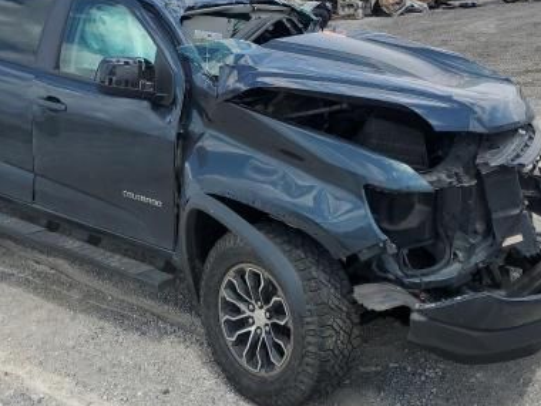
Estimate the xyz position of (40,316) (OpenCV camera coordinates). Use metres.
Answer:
(-1.38, 0.68, 4.57)

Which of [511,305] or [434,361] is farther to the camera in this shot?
[434,361]

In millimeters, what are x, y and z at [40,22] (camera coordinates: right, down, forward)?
(-1352, -1064, 4455)

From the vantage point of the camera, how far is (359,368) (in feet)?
12.8

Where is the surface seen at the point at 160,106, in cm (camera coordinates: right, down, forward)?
(-55, -48, 380)

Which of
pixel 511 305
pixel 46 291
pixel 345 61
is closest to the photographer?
pixel 511 305

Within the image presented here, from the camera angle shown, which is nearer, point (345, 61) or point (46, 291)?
point (345, 61)

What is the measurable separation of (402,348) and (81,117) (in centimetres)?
209

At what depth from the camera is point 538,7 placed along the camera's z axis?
81.6 feet

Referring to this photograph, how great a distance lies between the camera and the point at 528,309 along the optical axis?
3214 mm

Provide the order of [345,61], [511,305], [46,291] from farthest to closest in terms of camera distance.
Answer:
[46,291] > [345,61] > [511,305]

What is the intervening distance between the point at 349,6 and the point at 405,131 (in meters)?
24.1

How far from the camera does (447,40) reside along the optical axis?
714 inches

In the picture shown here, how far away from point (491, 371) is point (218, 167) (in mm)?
1676

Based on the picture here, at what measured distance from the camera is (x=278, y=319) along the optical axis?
135 inches

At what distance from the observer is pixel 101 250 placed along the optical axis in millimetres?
4329

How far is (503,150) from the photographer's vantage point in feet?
11.4

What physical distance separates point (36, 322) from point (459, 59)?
9.26 ft

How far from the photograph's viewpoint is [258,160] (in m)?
3.42

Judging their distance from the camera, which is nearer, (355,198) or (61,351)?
(355,198)

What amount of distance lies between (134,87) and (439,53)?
1642 millimetres

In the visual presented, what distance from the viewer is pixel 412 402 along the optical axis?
3623 mm

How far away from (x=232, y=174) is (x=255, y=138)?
0.19 metres
